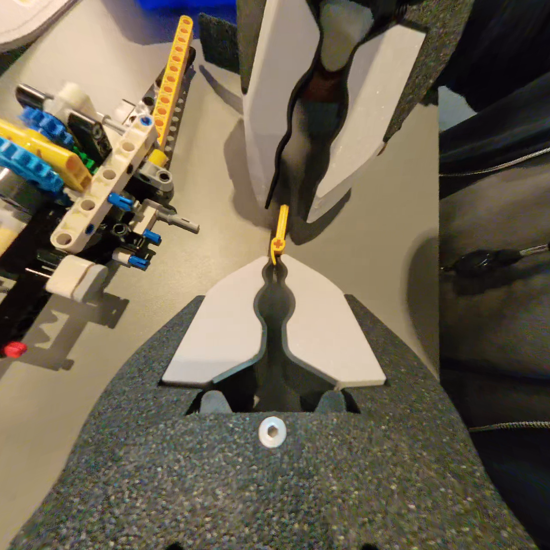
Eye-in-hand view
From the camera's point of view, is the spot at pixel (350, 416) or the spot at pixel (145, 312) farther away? the spot at pixel (145, 312)
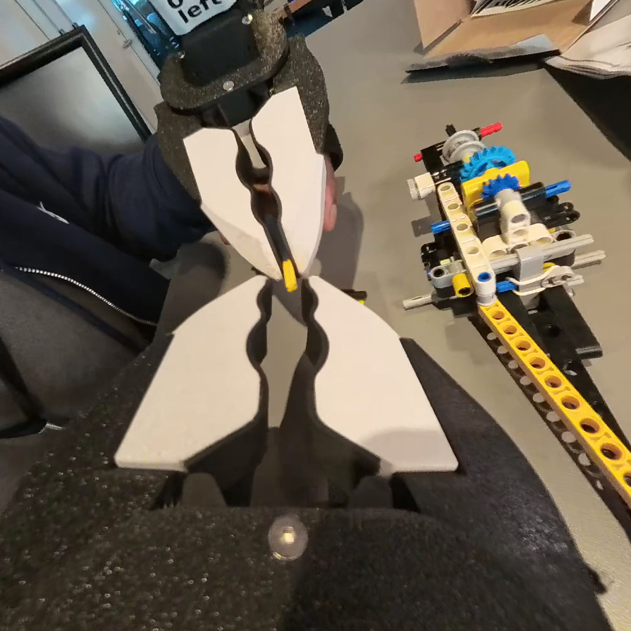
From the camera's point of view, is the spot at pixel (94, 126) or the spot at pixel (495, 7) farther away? the spot at pixel (94, 126)
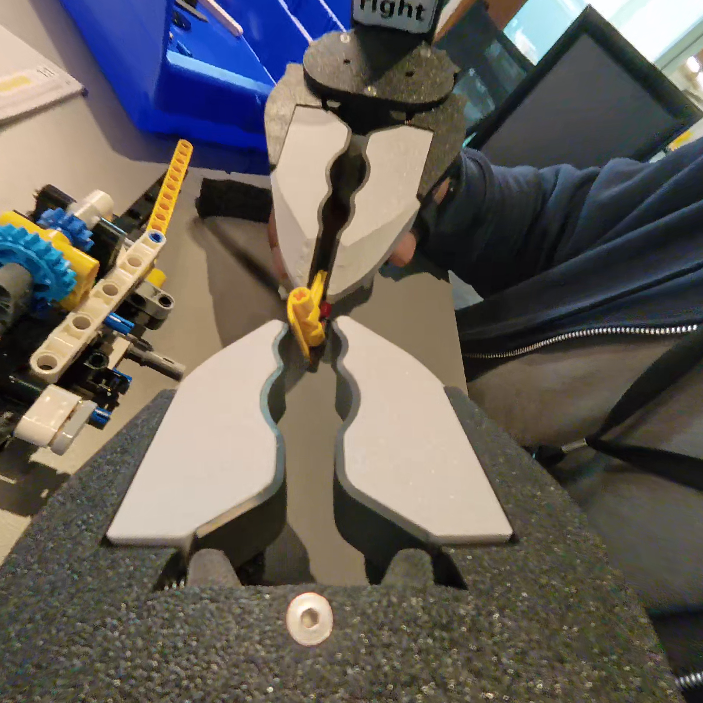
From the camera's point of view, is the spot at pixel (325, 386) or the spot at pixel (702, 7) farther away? the spot at pixel (702, 7)
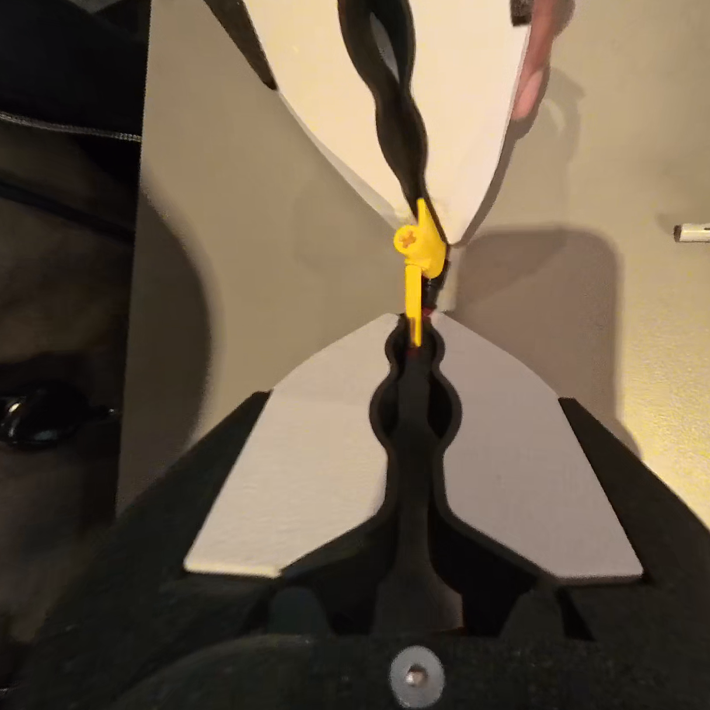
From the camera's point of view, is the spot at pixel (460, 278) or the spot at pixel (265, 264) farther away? the spot at pixel (265, 264)
